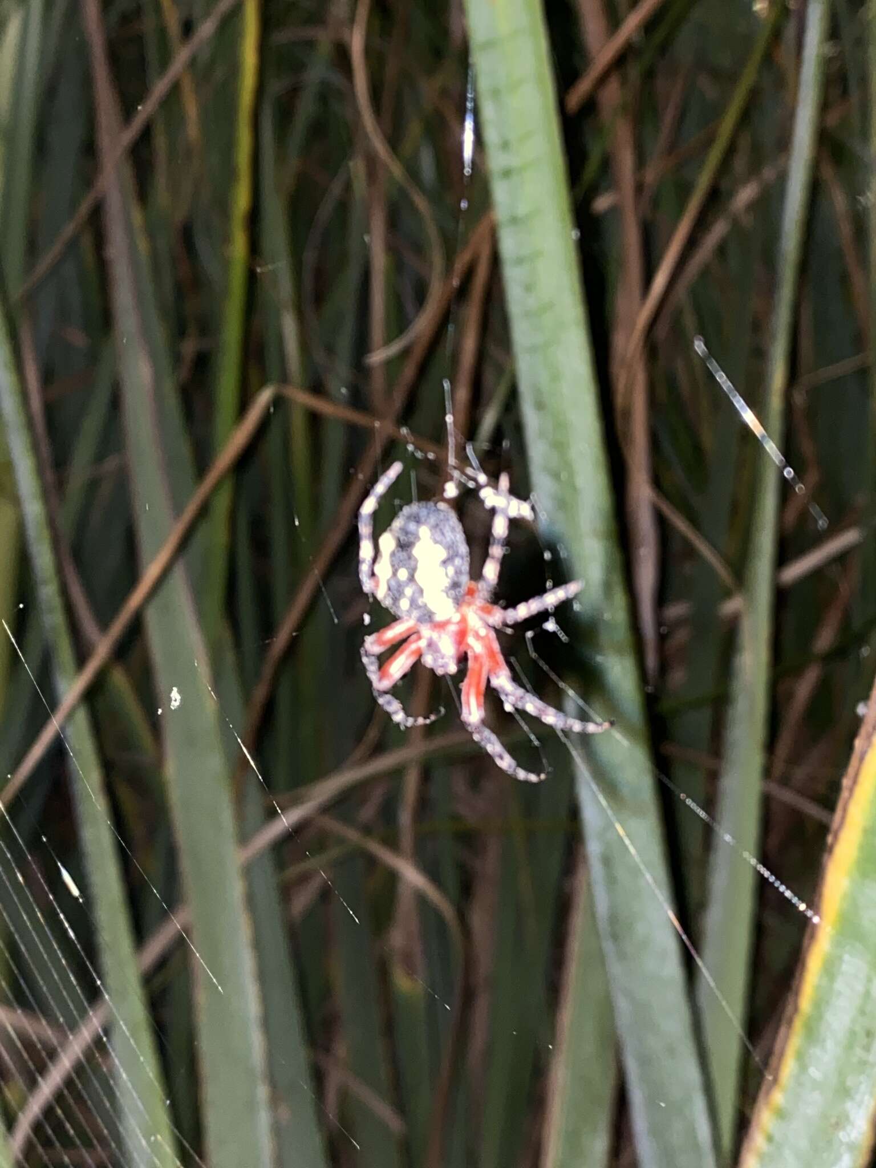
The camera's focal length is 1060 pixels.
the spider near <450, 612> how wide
Something like 19 mm.
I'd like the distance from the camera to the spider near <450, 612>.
88 mm from the camera.
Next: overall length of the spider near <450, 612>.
I'd put the spider near <450, 612> at 28 mm.
